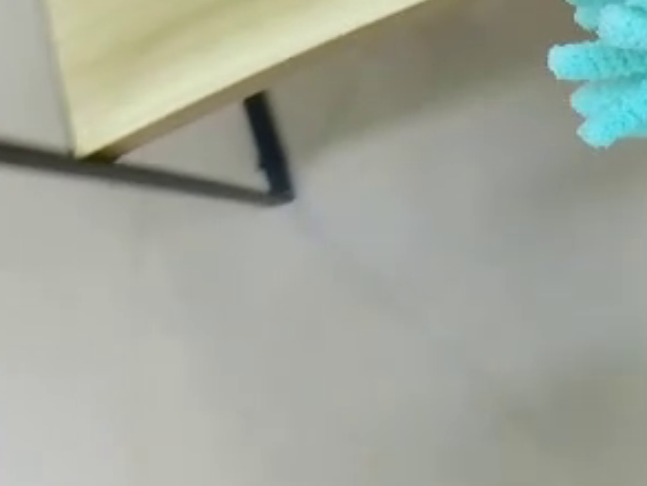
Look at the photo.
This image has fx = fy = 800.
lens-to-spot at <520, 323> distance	13.3 in
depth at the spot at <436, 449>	13.3 in
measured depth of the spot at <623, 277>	13.1 in
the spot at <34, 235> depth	14.7 in
